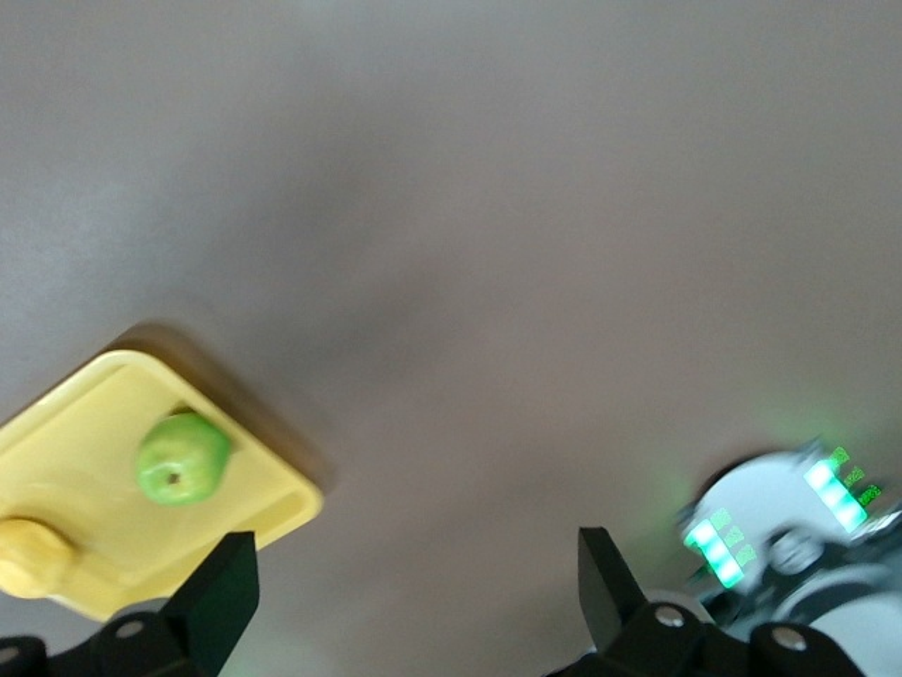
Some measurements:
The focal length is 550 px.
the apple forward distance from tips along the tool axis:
12.2 inches
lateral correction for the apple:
left
